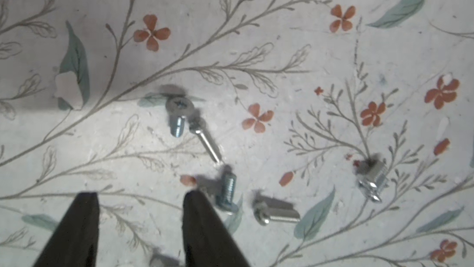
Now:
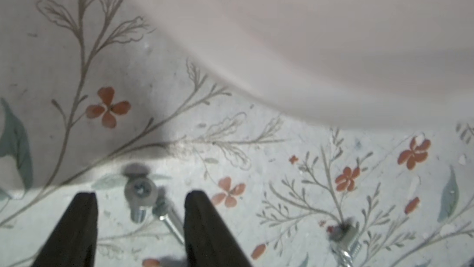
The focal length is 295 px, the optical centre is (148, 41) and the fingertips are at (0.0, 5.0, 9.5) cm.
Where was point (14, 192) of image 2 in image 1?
[74, 104]
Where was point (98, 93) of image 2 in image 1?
[143, 20]
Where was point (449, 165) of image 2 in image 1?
out of view
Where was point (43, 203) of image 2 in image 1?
[97, 115]
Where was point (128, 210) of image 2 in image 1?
[168, 127]
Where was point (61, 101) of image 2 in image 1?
[113, 25]
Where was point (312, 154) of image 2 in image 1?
[337, 87]
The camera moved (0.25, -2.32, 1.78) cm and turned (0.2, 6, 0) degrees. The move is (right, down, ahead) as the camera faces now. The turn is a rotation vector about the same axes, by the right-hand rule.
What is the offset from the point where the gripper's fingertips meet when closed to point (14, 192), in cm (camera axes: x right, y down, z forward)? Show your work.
Match in image 1: (74, 104)
Lens distortion: small
Corrected for the turn = (74, 104) rotated by (-0.2, -6, 0) degrees = (40, 107)
Parallax in y = 107 - 192 = -85 px
Pixels from centre = 107 - 41 = 66 px
Depth = (focal length · move down - pixels from centre · move ahead) / parallax = (295 · (-2.32) - 66 · 1.78) / (-85) = (-684.4 - 117.48) / (-85) = -801.88 / (-85) = 9.4 cm
Right of the camera ≈ -4.3 cm
Down from the camera ≈ 4.5 cm
Offset = (right, down, depth) - fingertips = (-4.3, 4.5, 9.4) - (0.0, 5.0, 9.5) = (-4.3, -0.5, -0.1) cm
Between the fingers? maybe
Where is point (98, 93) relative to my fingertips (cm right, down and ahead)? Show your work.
Match in image 1: (143, 20)
Lens distortion: small
Corrected for the turn = (143, 20) rotated by (-0.2, -6, 0) degrees = (112, 21)
Parallax in y = 21 - 93 = -72 px
Pixels from centre = 21 - 41 = -20 px
Depth = (focal length · move down - pixels from centre · move ahead) / parallax = (295 · (-2.32) - (-20) · 1.78) / (-72) = (-684.4 - (-35.6)) / (-72) = -648.8 / (-72) = 9.0 cm
Right of the camera = (x - centre x) · depth / focal length = (98 - 148) · 9.0 / 295 = -1.5 cm
Down from the camera = (y - centre y) · depth / focal length = (93 - 41) · 9.0 / 295 = 1.6 cm
Offset = (right, down, depth) - fingertips = (-1.5, 1.6, 9.0) - (0.0, 5.0, 9.5) = (-1.5, -3.4, -0.5) cm
Between the fingers? no
